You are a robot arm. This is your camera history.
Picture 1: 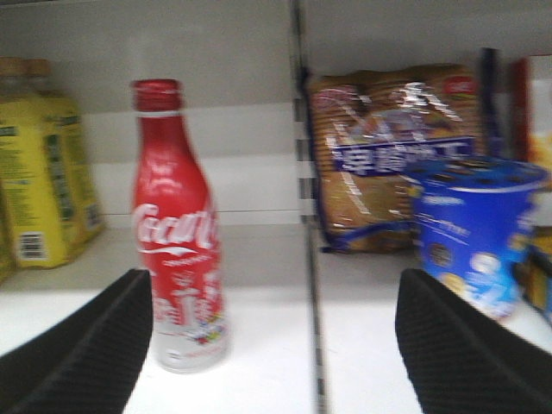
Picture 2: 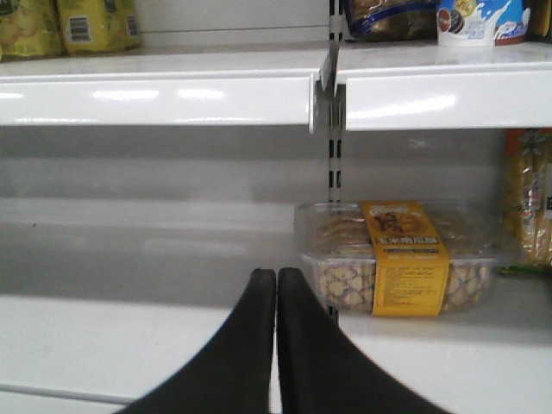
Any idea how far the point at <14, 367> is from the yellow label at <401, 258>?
Approximately 416 mm.
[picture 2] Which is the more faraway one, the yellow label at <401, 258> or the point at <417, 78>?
the yellow label at <401, 258>
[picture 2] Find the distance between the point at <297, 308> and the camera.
It's 93 mm away.
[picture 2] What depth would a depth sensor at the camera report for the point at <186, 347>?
Its depth is about 462 mm.
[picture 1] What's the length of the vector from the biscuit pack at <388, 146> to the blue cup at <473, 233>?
Around 155 mm, point to point.
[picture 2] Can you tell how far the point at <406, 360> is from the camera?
Close to 428 mm.
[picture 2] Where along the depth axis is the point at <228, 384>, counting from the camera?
Around 66 mm.
